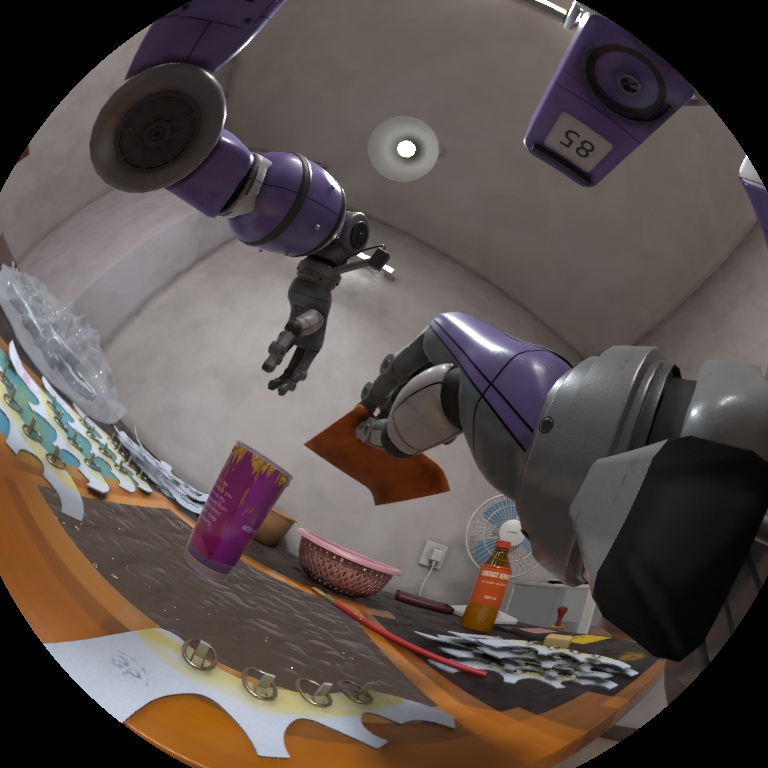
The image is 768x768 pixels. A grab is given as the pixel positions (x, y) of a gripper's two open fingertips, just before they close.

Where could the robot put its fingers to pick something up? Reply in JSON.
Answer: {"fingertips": [[304, 675], [328, 722]]}

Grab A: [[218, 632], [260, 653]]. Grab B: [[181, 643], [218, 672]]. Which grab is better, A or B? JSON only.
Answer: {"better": "B", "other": "misses"}

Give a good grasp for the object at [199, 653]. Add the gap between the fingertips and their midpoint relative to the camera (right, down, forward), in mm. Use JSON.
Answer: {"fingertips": [[172, 643], [224, 672]], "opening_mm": 29, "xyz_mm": [-91, 134, 48]}

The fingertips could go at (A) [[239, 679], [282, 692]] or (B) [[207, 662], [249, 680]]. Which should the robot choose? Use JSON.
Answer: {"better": "A", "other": "finger_hits_object"}

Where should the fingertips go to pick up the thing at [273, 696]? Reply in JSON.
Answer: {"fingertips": [[225, 673], [295, 695]]}

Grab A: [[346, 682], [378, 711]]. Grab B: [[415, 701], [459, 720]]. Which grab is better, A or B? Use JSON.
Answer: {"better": "A", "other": "misses"}

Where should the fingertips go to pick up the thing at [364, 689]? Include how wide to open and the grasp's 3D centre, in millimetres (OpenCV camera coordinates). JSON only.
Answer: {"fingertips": [[340, 699], [378, 691]], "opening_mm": 37, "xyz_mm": [-14, 193, 74]}

